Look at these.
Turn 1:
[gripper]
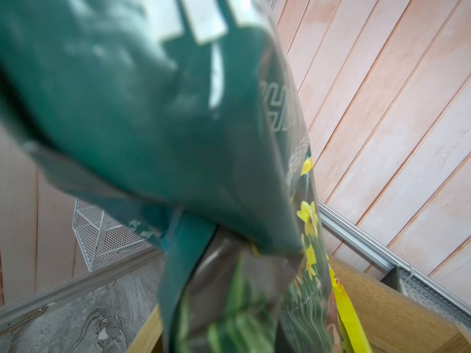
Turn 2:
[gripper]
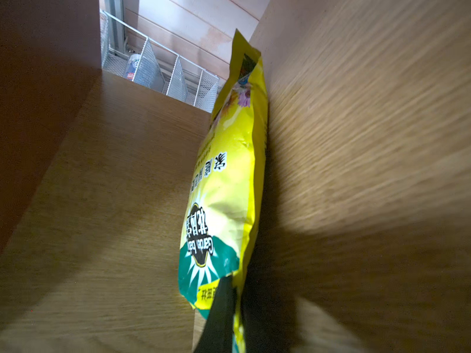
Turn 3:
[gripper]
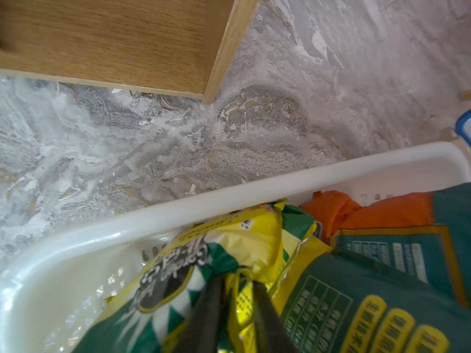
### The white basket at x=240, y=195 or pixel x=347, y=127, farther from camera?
pixel x=347, y=127

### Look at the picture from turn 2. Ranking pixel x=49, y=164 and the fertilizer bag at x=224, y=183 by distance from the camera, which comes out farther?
pixel x=49, y=164

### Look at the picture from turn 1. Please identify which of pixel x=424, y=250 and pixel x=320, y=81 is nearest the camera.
pixel x=424, y=250

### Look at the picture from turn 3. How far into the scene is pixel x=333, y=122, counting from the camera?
approximately 26.9 centimetres

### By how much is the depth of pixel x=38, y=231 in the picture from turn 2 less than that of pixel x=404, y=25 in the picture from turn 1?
21.4 centimetres

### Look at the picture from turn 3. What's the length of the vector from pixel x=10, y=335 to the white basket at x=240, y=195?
approximately 12.6 centimetres

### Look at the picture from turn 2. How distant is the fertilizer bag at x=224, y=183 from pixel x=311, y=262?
approximately 5.6 centimetres

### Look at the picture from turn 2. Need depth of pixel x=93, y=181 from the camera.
approximately 18.2 centimetres

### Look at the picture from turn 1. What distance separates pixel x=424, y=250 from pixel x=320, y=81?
approximately 38.3 centimetres

